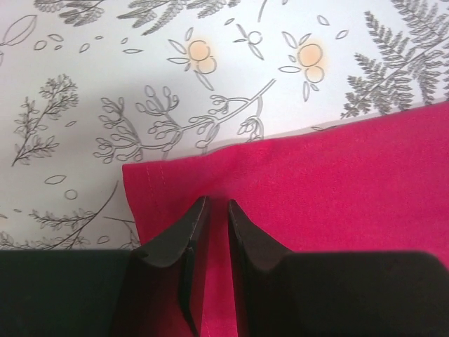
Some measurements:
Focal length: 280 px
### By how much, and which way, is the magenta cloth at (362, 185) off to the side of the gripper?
That's 8.1 cm to the right.

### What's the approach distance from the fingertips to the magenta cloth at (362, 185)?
Still 0.9 cm.

